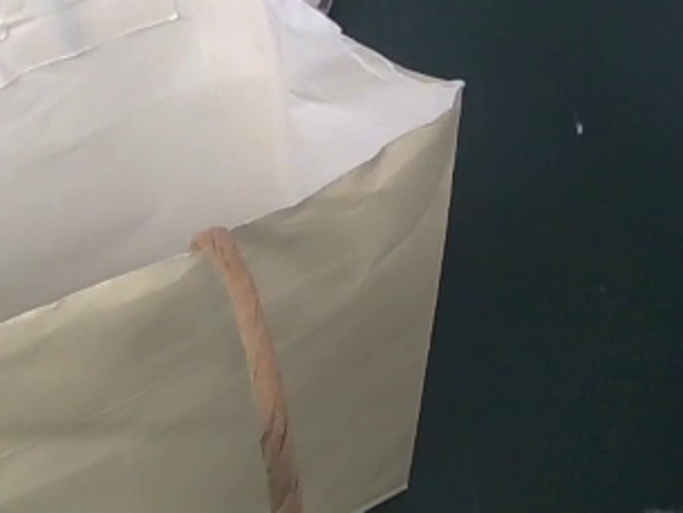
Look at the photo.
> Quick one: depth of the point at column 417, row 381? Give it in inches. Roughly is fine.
Somewhere near 13 inches.
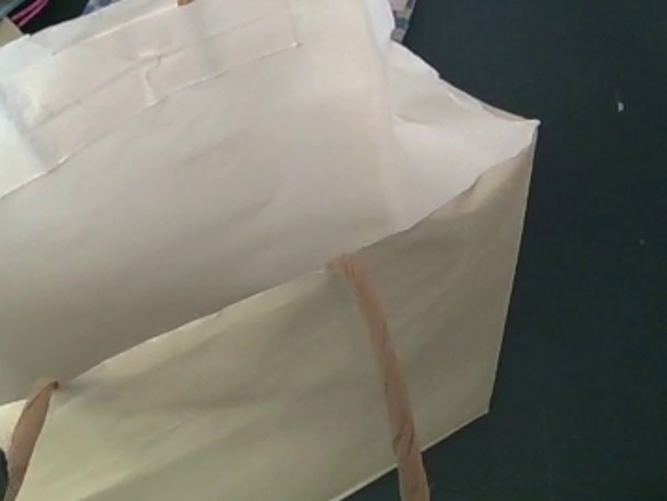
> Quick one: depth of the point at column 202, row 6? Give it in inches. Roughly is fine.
Somewhere near 10 inches.
